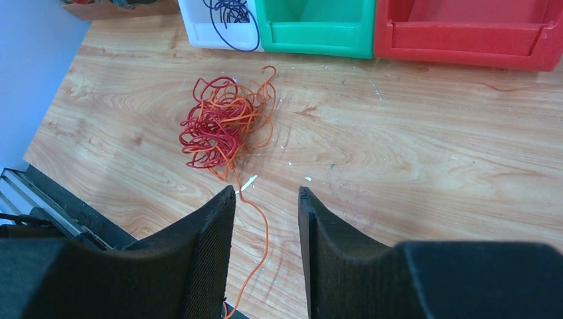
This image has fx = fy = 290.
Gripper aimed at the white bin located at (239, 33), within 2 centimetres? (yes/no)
no
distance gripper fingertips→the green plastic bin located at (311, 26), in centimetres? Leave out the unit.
18.8
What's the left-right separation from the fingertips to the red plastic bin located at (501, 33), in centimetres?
right 15.6
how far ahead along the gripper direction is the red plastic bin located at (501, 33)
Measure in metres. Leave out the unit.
0.106
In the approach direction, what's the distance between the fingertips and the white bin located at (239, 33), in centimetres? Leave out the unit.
23.1
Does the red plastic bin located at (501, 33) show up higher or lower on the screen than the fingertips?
higher
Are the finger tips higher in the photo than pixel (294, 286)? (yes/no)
yes
